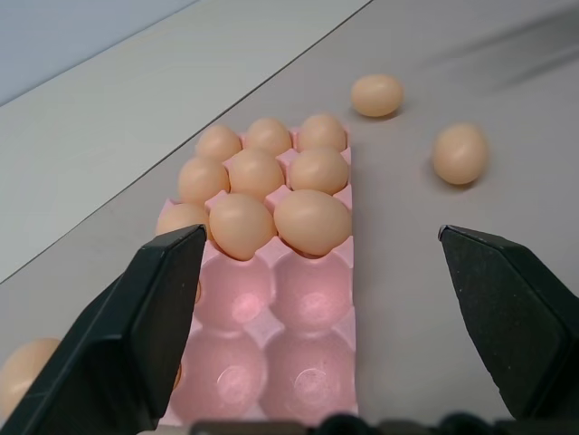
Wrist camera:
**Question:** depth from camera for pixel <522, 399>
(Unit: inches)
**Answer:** approximately 2.7 in

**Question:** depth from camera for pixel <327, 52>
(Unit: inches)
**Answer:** approximately 17.7 in

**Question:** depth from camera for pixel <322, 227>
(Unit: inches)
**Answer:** approximately 8.0 in

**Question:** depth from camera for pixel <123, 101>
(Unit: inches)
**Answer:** approximately 18.7 in

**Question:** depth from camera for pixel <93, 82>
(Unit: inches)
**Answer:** approximately 21.5 in

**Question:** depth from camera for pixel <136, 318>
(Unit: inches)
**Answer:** approximately 2.4 in

